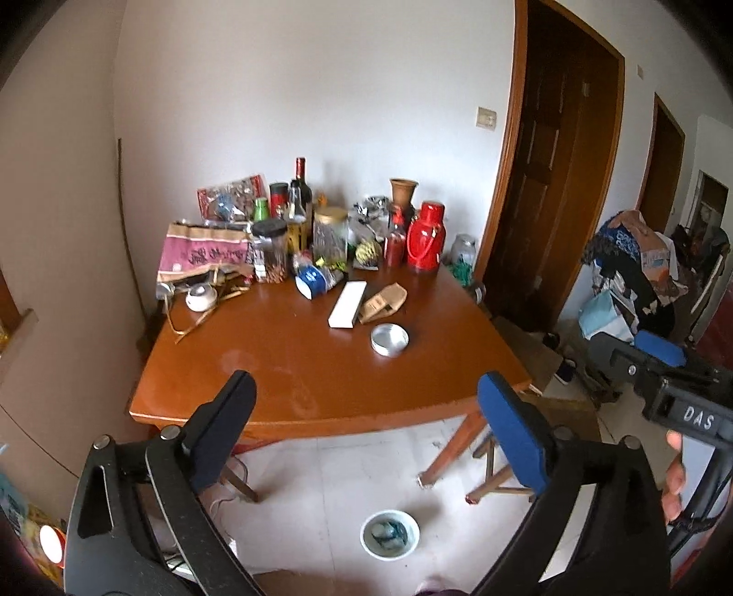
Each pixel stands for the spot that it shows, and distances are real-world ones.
what is distance between the spot at (x=232, y=518) and the spot at (x=294, y=96)
Tell me briefly. -> 144.9cm or so.
Tell which is farther away: the spot at (x=232, y=518) or the spot at (x=545, y=330). Tell me briefly. -> I'd go with the spot at (x=545, y=330).
Tell me how far into the scene the spot at (x=304, y=516) sits, measured from the camera. Tell me briefly. -> Roughly 75.1cm from the viewpoint.
What's the depth of the spot at (x=372, y=165) in this frame? Tell me briefly. -> About 89.8cm from the camera.
Which one is more in the foreground, the spot at (x=159, y=324) or the spot at (x=294, y=96)? Tell me briefly. -> Pretty sure it's the spot at (x=294, y=96).
The spot at (x=304, y=516) from the spot at (x=153, y=259), distance? Tell me briefly. -> Around 112.7cm.
